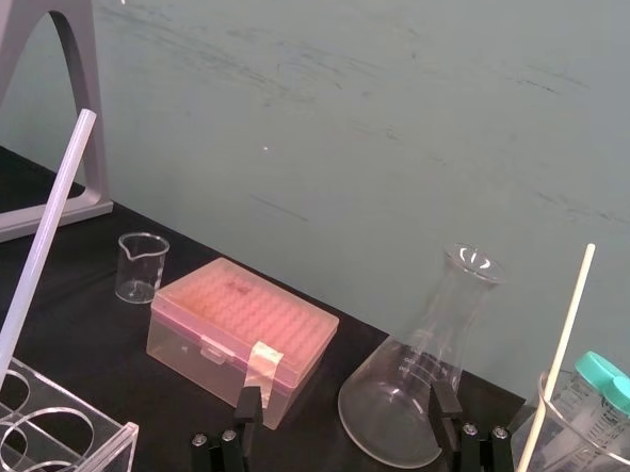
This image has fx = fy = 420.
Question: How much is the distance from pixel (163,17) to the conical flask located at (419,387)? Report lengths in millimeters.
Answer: ~701 millimeters

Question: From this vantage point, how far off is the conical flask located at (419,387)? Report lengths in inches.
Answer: ~10.5 inches

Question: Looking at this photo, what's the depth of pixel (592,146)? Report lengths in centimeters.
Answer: ~54.4 centimeters

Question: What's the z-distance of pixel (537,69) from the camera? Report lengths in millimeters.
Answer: ~541 millimeters

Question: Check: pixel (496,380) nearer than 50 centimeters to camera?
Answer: no

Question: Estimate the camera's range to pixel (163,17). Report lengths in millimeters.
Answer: ~697 millimeters

